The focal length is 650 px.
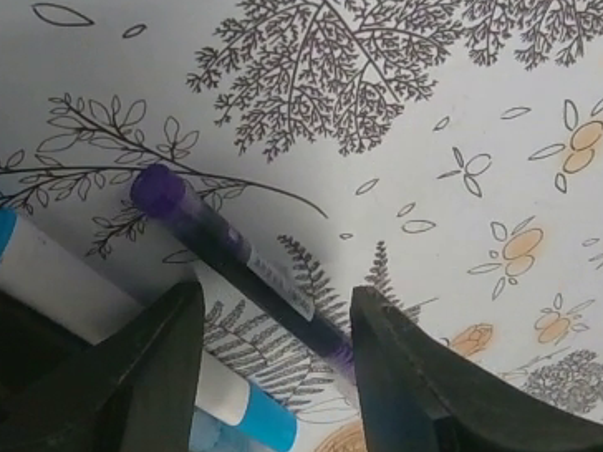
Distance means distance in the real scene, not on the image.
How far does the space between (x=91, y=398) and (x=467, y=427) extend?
0.149 ft

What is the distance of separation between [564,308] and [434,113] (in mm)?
116

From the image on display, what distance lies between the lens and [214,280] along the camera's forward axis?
0.150 m

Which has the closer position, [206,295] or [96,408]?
[96,408]

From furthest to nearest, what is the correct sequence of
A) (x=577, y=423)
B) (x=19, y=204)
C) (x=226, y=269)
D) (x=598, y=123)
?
(x=598, y=123) → (x=226, y=269) → (x=19, y=204) → (x=577, y=423)

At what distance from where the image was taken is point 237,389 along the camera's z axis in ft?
0.554

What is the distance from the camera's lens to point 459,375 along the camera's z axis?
92 mm

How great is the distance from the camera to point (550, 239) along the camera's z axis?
0.628 feet

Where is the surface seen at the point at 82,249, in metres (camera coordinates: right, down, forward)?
(-0.044, 0.005, 0.129)

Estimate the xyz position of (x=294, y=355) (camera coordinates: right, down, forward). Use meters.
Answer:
(-0.002, 0.036, 0.182)

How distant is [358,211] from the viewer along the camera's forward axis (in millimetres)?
152

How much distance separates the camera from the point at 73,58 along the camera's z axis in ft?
0.337

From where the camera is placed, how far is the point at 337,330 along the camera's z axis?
18.0 centimetres

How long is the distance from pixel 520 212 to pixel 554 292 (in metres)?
0.050

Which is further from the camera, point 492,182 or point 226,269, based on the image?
point 492,182

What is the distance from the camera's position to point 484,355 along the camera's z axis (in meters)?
0.225

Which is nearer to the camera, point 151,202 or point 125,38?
point 125,38

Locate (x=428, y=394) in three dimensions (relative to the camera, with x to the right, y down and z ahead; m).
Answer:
(0.016, 0.022, 0.084)

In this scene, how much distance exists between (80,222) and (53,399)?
0.052 metres

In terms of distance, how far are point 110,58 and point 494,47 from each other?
0.077 m

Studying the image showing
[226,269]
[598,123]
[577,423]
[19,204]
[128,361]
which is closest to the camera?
[577,423]

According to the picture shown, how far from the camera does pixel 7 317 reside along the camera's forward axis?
0.120 meters
